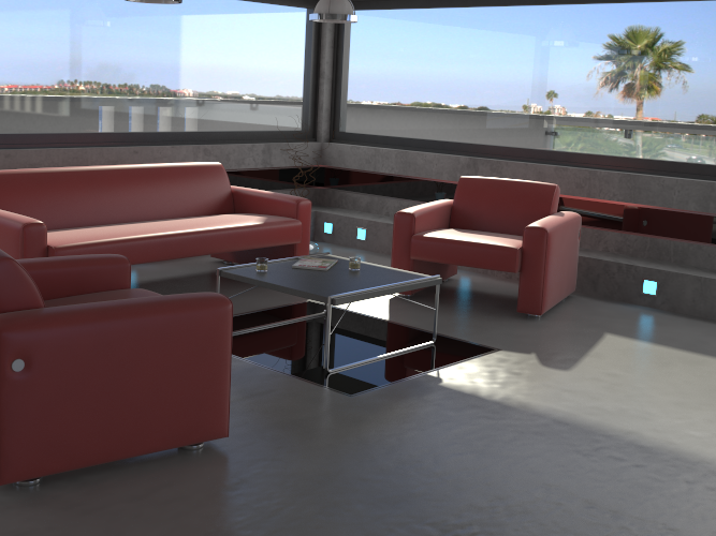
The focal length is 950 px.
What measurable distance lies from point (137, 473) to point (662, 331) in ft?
13.6

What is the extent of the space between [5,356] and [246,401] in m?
1.55

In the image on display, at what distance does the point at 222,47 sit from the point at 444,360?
14.9 feet

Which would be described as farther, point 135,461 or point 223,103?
point 223,103

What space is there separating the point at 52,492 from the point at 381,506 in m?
1.26

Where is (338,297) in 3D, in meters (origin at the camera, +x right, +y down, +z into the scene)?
(-0.11, 0.16, 5.26)

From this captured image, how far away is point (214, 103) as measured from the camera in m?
8.96

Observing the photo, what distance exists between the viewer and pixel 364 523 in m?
3.54

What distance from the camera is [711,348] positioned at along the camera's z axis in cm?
633

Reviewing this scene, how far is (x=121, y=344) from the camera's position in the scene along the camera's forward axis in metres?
3.73

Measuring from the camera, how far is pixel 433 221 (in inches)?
292

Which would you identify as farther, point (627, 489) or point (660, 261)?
point (660, 261)

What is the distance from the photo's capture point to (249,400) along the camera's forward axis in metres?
4.78

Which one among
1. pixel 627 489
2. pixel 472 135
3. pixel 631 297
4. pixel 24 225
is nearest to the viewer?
pixel 627 489

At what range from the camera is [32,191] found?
656 centimetres

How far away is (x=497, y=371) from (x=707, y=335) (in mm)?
1958

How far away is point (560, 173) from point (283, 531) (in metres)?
5.48

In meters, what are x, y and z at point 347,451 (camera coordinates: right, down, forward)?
(-0.05, 0.80, 4.21)

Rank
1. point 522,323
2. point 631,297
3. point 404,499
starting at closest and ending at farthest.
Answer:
1. point 404,499
2. point 522,323
3. point 631,297

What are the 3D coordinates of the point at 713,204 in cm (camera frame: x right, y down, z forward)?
(270, -49, 744)

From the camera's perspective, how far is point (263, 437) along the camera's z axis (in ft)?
14.1

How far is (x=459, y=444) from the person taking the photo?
439 cm

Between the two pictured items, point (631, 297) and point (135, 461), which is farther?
point (631, 297)
